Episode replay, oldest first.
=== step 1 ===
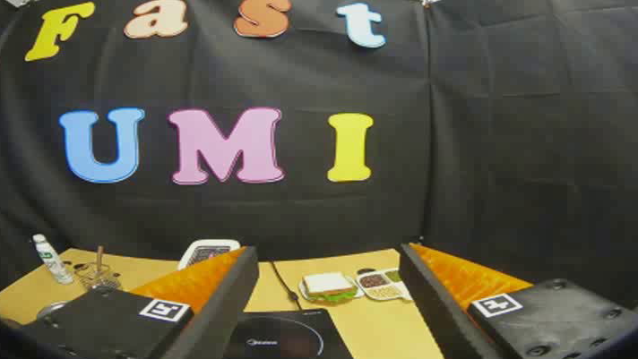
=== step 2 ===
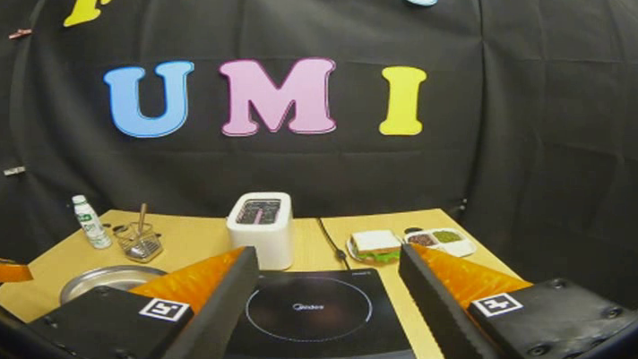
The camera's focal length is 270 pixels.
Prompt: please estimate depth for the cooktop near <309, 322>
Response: 37.0 cm

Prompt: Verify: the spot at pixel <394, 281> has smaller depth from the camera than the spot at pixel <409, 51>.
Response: yes

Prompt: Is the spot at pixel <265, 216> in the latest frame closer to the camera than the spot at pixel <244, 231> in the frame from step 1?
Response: yes

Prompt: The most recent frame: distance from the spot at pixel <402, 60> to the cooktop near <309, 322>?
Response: 86.9 cm

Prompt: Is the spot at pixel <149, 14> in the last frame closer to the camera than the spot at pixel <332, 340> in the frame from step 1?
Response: no

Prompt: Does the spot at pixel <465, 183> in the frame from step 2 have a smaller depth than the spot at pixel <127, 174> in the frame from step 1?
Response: no

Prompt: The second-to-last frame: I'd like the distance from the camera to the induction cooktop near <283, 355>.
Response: 35.5 cm

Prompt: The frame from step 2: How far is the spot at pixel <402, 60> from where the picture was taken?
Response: 78.7 cm

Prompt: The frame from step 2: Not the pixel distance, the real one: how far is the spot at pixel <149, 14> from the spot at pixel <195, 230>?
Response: 89.0 cm

